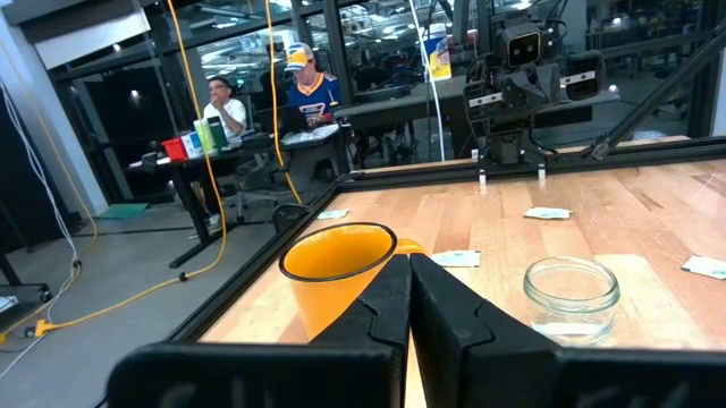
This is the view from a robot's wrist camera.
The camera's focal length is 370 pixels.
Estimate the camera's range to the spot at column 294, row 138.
228 centimetres
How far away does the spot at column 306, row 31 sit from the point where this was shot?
279 centimetres
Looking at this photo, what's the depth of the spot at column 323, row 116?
251 centimetres
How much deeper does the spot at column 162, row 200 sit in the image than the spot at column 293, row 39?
173 centimetres
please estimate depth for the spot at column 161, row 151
265 centimetres
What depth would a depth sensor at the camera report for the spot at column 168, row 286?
257 centimetres
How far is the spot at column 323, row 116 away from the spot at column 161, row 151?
122 centimetres
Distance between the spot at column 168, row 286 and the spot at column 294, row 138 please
139 centimetres
